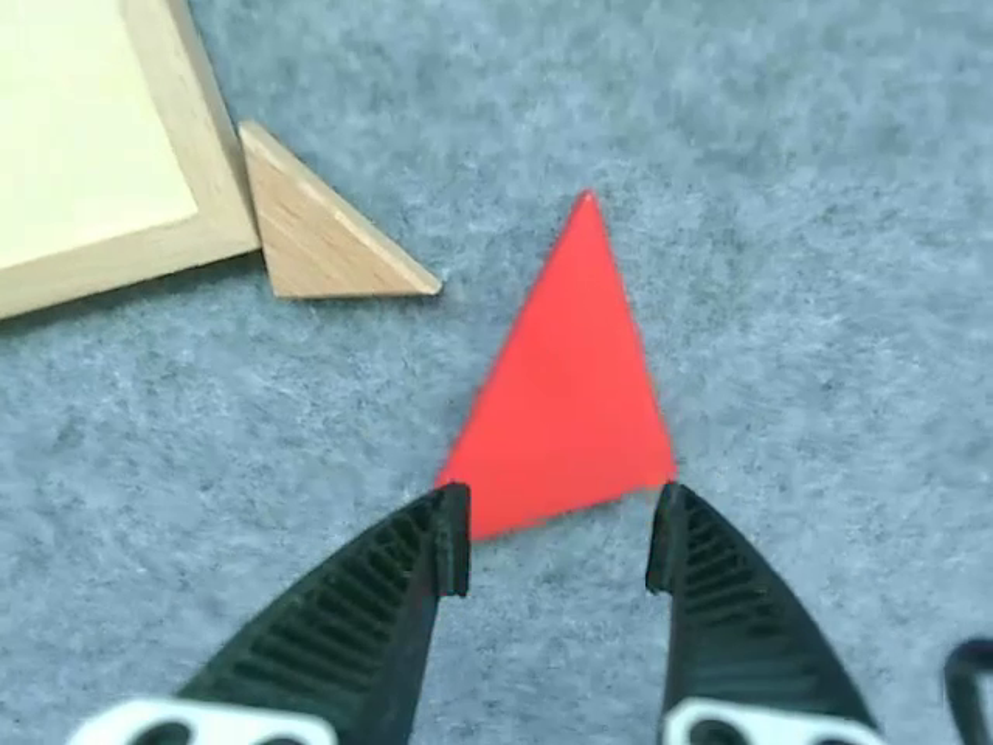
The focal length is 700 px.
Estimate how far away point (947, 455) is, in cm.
16.2
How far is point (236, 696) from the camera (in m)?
0.077
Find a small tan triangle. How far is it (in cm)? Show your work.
Pixel: (320, 233)
Opposite edges: (271, 287), (345, 200)
Span in pixels = √((345 − 271)² + (287 − 200)²) = 114 px
True span ≈ 2.4 cm
Depth = focal length × true span ÷ span in pixels = 700 × 2.4 ÷ 114 = 14.7 cm
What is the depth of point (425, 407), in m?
0.163
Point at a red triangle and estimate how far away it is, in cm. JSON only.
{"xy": [567, 390], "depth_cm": 15.5}
